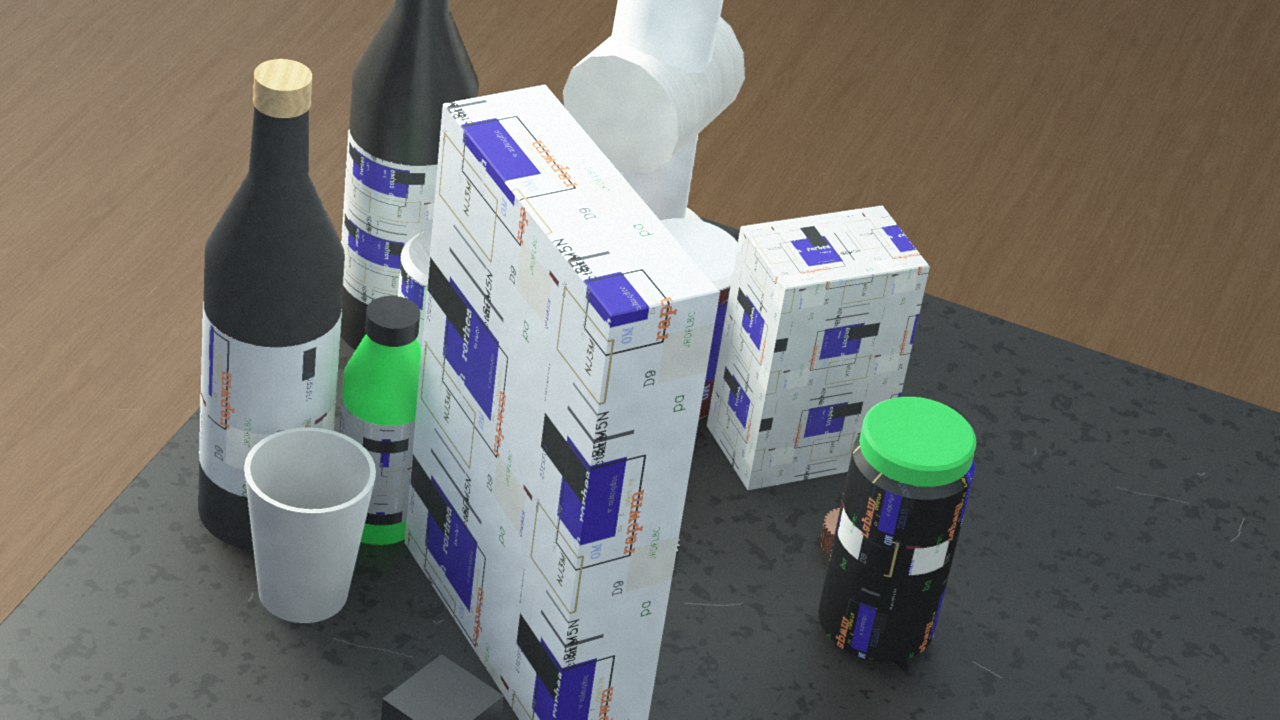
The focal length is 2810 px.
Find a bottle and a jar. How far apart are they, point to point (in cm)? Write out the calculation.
Bottle: pixel (267, 304), depth ~ 151.0 cm
Jar: pixel (897, 529), depth ~ 153.9 cm
Offset in the image plane ~ 36.2 cm
Depth offset = 153.9 - 151.0 = 2.9 cm
Distance = sqrt(offset in the image plane**2 + depth offset**2) = sqrt(36.2**2 + 2.9**2) = 36.3 cm
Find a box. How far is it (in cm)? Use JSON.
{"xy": [553, 409], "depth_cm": 140.9}
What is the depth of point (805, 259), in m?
1.642
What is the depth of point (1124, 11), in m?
3.488
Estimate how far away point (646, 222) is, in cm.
138.9
